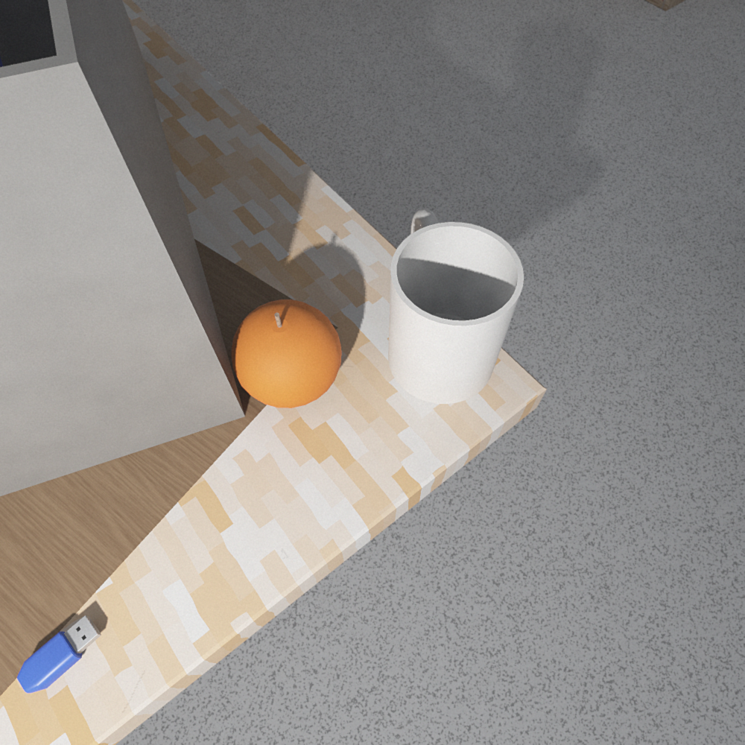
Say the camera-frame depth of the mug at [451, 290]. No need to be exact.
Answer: 35 cm
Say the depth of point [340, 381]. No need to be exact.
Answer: 35 cm
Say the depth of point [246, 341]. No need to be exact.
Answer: 31 cm
